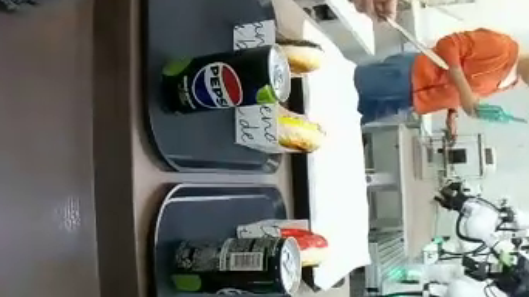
Input: how wide the soda can seen at <263, 265> is in millimetres? Answer in JSON.
Output: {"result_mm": 50}
Input: how far away is the soda can seen at <263, 265> from the camera in this shot
Answer in millimetres. Answer in JSON.
Output: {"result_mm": 490}
Input: Please estimate the real-world length of the soda can seen at <263, 265>, taking its longest visible dimension. Answer in millimetres. Answer in JSON.
Output: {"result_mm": 118}
